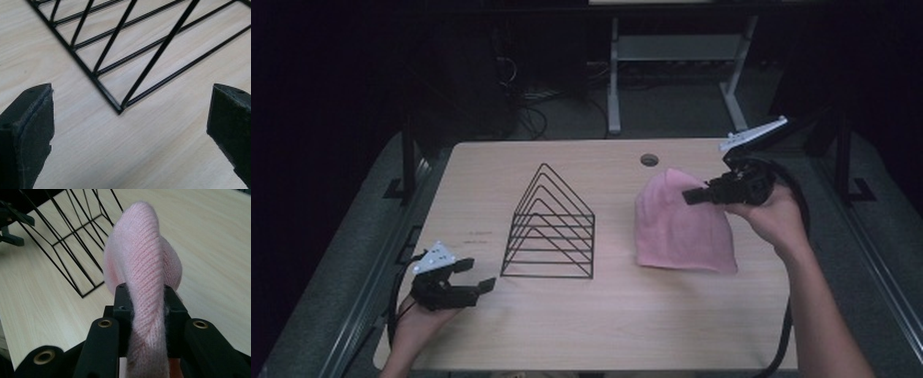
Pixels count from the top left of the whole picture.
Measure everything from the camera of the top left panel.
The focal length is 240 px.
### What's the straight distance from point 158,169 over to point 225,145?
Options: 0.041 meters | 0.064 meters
0.064 meters

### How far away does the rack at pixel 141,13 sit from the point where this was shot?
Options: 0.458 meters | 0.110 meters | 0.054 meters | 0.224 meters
0.224 meters

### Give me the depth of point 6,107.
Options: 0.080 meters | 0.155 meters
0.155 meters

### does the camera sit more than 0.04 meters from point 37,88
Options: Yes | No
Yes

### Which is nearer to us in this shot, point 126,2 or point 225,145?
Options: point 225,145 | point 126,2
point 225,145

